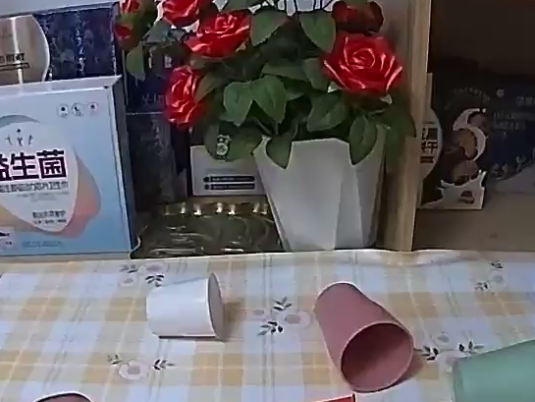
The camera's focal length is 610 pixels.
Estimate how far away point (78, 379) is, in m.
0.549
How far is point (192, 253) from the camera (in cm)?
82.9
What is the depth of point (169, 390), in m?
0.540
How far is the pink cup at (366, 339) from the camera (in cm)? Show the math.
True size ≈ 11.5 cm
Opposite edges: (329, 286), (396, 383)
Size in the image = √((396 − 329)² + (383 − 286)²) = 118 px
Depth = focal length × true size ÷ size in the image = 610 × 11.5 ÷ 118 = 59.4 cm
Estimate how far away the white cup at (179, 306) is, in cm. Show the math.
True size ≈ 7.7 cm
Opposite edges: (146, 306), (223, 306)
Size in the image = 223 − 146 = 77 px
Depth = focal length × true size ÷ size in the image = 610 × 7.7 ÷ 77 = 61.0 cm
